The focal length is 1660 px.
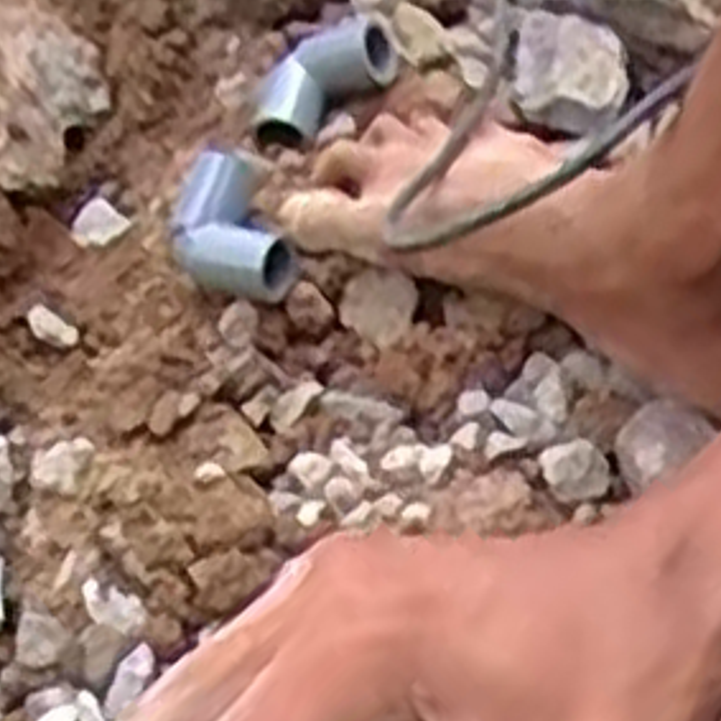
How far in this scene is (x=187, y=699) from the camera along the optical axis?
1.157ft

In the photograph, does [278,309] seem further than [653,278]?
Yes

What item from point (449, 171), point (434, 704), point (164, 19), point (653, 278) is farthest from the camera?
point (164, 19)

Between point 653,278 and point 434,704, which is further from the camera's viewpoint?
point 653,278

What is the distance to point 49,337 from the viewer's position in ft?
2.349

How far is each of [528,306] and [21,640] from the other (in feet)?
0.829

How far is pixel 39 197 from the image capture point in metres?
0.755

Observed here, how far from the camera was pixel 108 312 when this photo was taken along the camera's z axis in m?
0.732

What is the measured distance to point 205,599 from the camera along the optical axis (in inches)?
24.72

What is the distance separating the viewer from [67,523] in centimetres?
66.2

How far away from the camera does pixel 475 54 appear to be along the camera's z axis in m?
0.820

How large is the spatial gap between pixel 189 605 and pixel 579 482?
0.161 meters

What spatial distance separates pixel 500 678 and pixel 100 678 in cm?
32.3

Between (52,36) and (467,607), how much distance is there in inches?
21.63

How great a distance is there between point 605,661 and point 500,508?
320mm

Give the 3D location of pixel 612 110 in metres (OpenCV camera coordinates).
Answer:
(0.117, -0.115, 0.775)

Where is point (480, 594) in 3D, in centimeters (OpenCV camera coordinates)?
(2.5, 4.8, 33.9)

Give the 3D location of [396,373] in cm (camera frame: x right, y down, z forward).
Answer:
(1.5, 0.6, 71.3)

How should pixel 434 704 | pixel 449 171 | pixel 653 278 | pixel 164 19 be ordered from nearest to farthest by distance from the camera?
pixel 434 704 < pixel 653 278 < pixel 449 171 < pixel 164 19

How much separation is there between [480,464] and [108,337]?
175mm

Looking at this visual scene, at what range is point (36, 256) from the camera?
73.9 centimetres

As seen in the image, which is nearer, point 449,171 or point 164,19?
point 449,171

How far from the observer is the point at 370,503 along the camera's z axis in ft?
2.161
